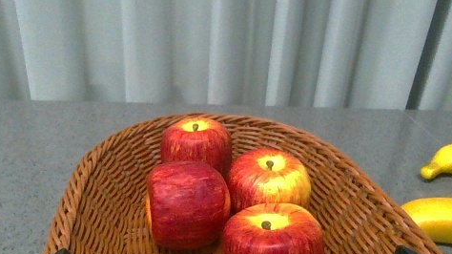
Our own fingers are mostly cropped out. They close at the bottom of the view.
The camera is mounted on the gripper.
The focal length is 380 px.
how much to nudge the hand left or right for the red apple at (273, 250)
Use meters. 0.040 m to the right.
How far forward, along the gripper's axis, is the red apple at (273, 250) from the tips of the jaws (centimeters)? Approximately 9.7 cm.
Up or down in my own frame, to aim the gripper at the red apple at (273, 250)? Down.
